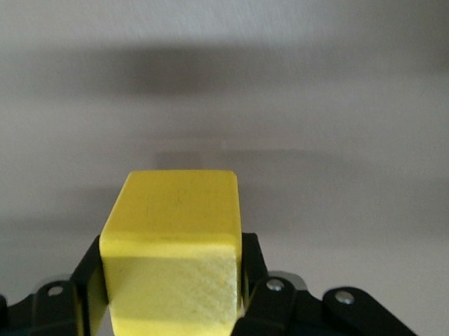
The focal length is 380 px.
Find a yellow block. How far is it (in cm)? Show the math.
Pixel: (171, 235)
Opposite edges: (102, 256), (240, 256)
Size in pixels = 240 - 102 = 138 px
Actual size: about 4.8 cm
Depth = focal length * actual size / size in pixels = 380 * 4.8 / 138 = 13.2 cm
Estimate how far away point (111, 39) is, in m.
0.206
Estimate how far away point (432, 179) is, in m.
0.212
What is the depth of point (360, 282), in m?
0.226
